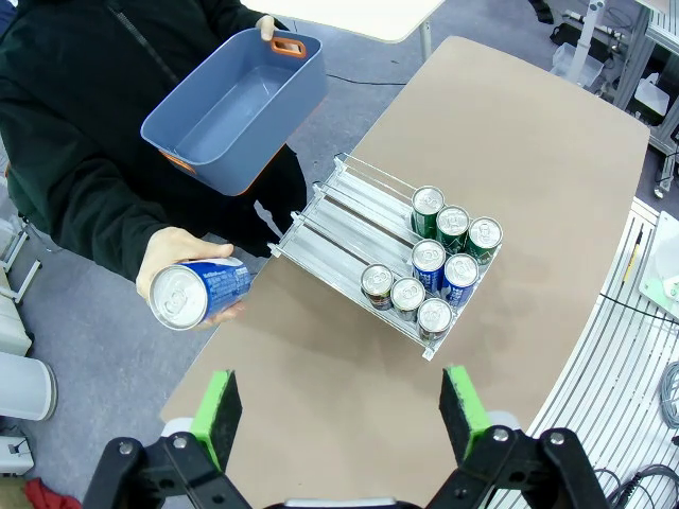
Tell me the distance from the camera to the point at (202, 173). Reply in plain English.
Maybe 0.489 m.
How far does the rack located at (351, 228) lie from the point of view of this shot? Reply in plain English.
Its depth is about 0.751 m.
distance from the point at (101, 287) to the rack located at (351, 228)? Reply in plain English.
Somewhere around 1.871 m.
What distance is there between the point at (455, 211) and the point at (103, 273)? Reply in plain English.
My estimate is 2.118 m.
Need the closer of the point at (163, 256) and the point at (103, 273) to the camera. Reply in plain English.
The point at (163, 256), it seems.
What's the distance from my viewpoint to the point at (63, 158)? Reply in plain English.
Roughly 0.483 m from the viewpoint.
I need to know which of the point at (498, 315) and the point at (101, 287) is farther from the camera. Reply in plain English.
The point at (101, 287), I'd say.
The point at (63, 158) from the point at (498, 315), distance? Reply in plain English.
Close to 0.789 m.
